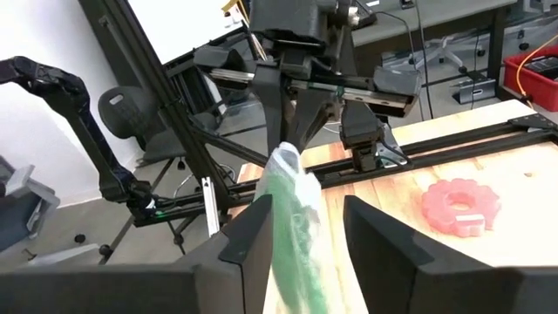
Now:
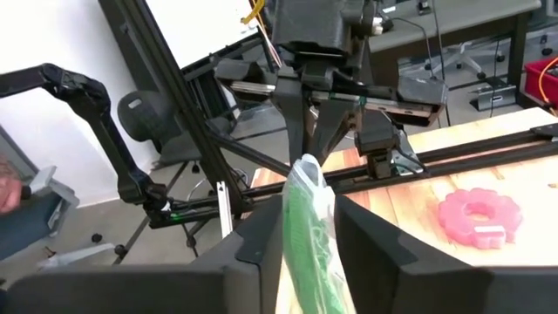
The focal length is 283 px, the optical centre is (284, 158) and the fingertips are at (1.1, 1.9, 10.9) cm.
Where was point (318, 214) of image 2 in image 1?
[301, 201]
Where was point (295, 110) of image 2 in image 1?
[273, 98]
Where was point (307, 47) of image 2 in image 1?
[284, 35]
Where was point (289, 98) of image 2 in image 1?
[268, 87]
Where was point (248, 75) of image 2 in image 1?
[227, 62]
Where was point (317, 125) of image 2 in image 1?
[295, 113]
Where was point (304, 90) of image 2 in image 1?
[283, 79]
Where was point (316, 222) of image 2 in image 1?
[297, 209]
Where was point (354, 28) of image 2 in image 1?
[330, 17]
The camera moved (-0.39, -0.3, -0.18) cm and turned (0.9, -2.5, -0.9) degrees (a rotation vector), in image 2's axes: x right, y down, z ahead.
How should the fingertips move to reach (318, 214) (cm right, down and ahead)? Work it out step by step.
In image 1: (301, 201)
Lens distortion: small
With the camera's turn undone = (301, 201) rotated by (-0.9, 2.5, 0.9) degrees = (313, 206)
Shift in y = 206 - 214 = -8 px, too small to triangulate
Depth by eye ≈ 12.5 cm
Right of the camera = (x - centre x) * depth / focal length = (318 - 284) * 12.5 / 283 = 1.5 cm
Down from the camera = (y - centre y) * depth / focal length = (214 - 158) * 12.5 / 283 = 2.5 cm
From the fingertips = (right, down, depth) - fingertips = (1.5, 2.5, 12.5) - (1.1, 1.9, 10.9) = (0.4, 0.6, 1.6) cm
Is that point where the fingertips would close? maybe
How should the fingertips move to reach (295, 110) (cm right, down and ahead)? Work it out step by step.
In image 1: (273, 98)
Lens distortion: small
With the camera's turn undone = (273, 98) rotated by (-0.9, 2.5, 0.9) degrees = (286, 103)
Shift in x = 286 - 295 = -9 px, too small to triangulate
Depth by eye ≈ 22.1 cm
Right of the camera = (x - centre x) * depth / focal length = (295 - 284) * 22.1 / 283 = 0.9 cm
Down from the camera = (y - centre y) * depth / focal length = (110 - 158) * 22.1 / 283 = -3.7 cm
From the fingertips = (right, down, depth) - fingertips = (0.9, -3.7, 22.1) - (1.1, 1.9, 10.9) = (-0.2, -5.6, 11.2) cm
Is that point where the fingertips would close? no
